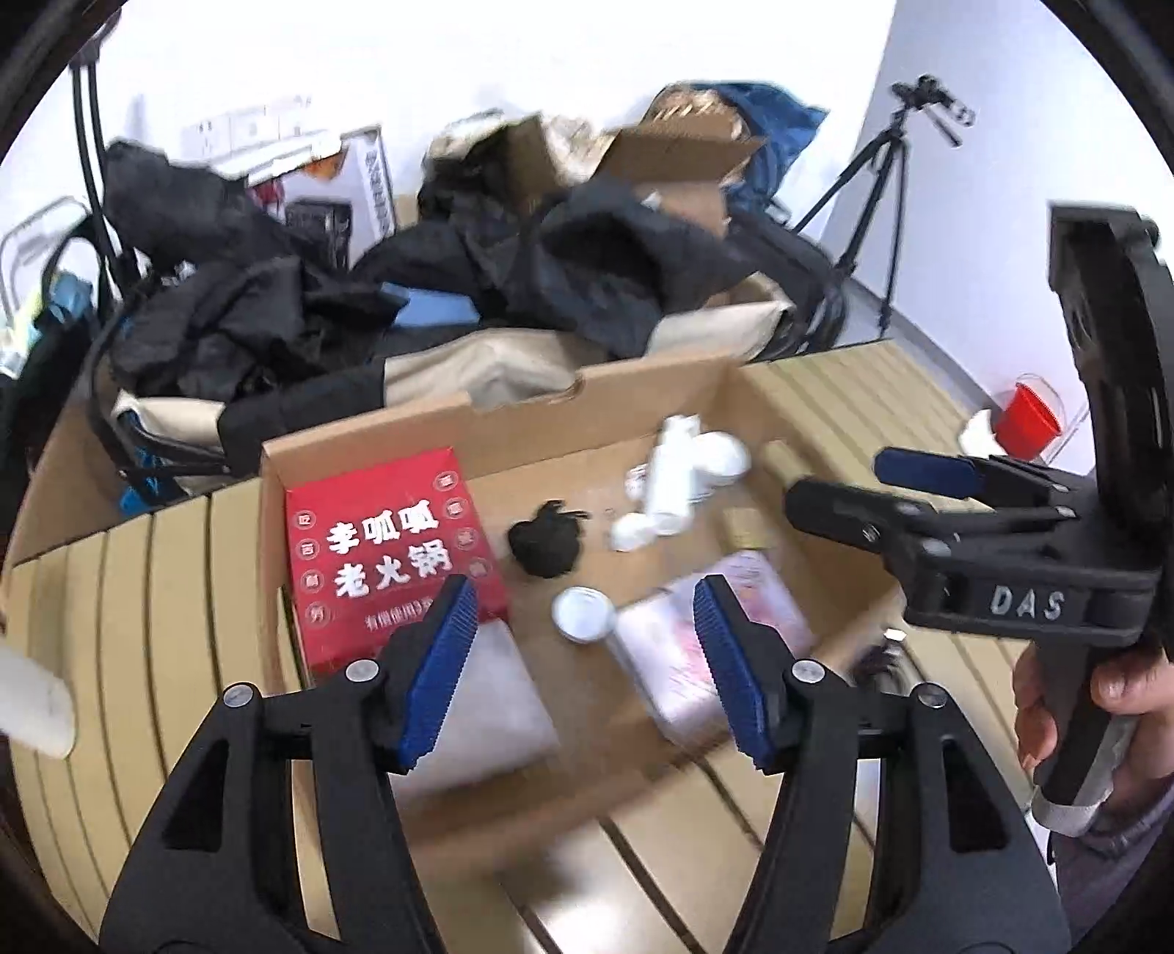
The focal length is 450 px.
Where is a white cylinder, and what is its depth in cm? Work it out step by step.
Location: (670, 468)
Opposite edges: (648, 473), (693, 477)
Size in pixels = sqrt((693 - 648)^2 + (477 - 473)^2) = 45 px
Real size: about 3.0 cm
Distance = focal length * real size / size in pixels = 450 * 3.0 / 45 = 30.0 cm
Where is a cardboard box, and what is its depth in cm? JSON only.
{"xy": [572, 445], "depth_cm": 30.3}
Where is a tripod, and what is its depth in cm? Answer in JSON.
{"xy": [886, 150], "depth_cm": 66.5}
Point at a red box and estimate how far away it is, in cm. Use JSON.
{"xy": [376, 538], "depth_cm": 20.9}
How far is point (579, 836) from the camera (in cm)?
16.0
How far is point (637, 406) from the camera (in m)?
0.304
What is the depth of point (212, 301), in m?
0.286
